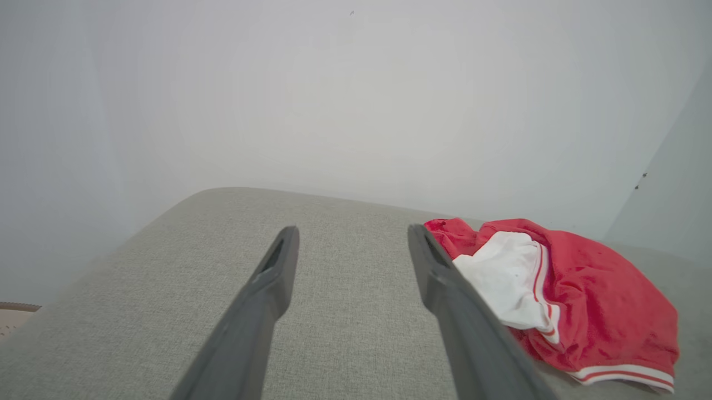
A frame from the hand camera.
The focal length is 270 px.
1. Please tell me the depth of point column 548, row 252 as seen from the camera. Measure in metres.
0.320 meters
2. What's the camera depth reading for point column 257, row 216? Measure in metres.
0.439 meters
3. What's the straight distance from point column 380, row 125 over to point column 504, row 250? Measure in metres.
0.393 meters
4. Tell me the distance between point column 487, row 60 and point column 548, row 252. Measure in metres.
0.433 meters
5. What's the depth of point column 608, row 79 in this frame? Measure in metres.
0.578 meters
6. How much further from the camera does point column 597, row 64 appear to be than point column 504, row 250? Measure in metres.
0.252 meters
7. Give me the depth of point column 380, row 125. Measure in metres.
0.618 meters
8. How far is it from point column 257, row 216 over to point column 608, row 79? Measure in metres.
0.791 meters
